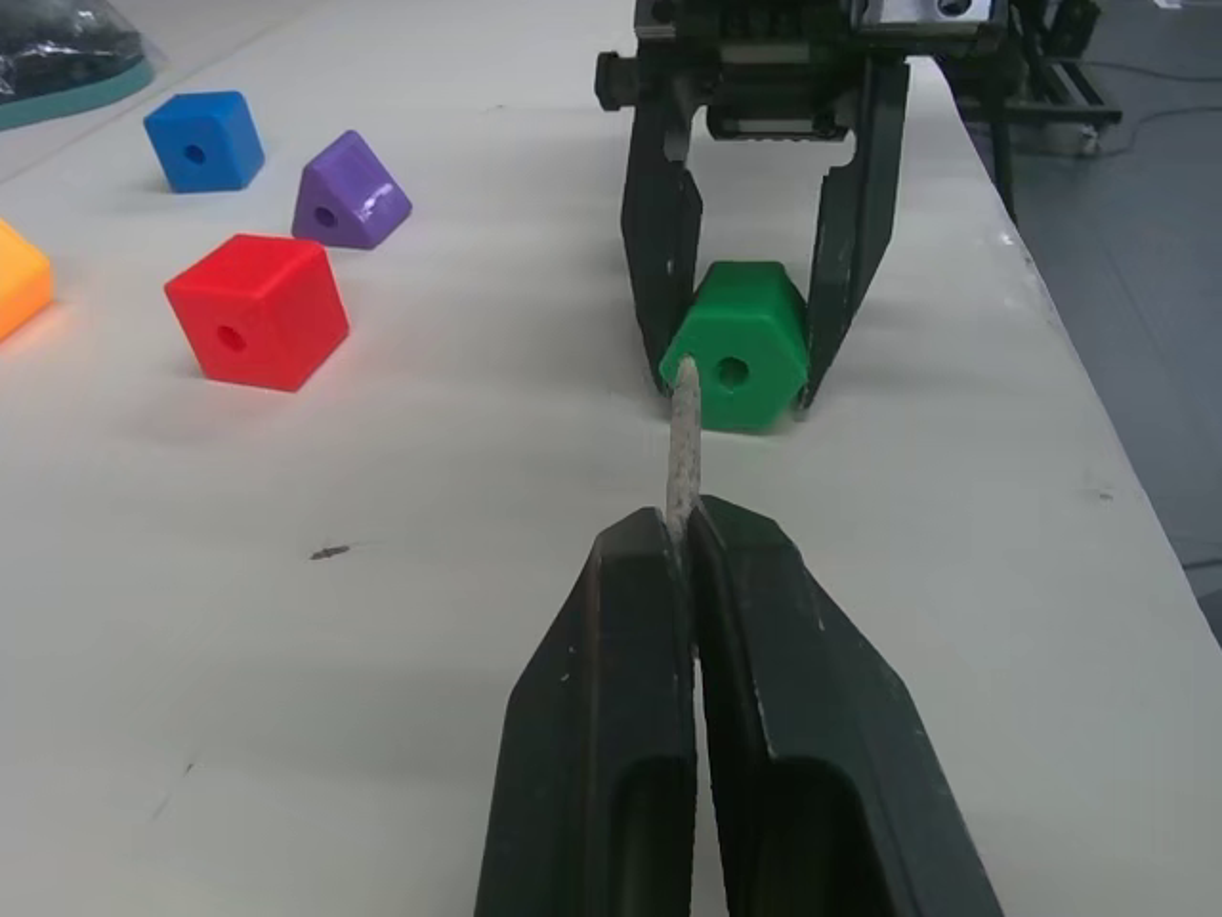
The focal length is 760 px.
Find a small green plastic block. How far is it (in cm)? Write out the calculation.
Position in the image: (736, 342)
Endpoints: (735, 262), (735, 430)
Size in pixels = 430 - 262 = 168 px
Physical size ≈ 3.9 cm
Depth = focal length · physical size / size in pixels = 760 · 3.9 / 168 = 17.6 cm
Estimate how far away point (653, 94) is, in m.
0.178
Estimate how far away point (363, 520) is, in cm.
16.1
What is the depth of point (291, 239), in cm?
19.5
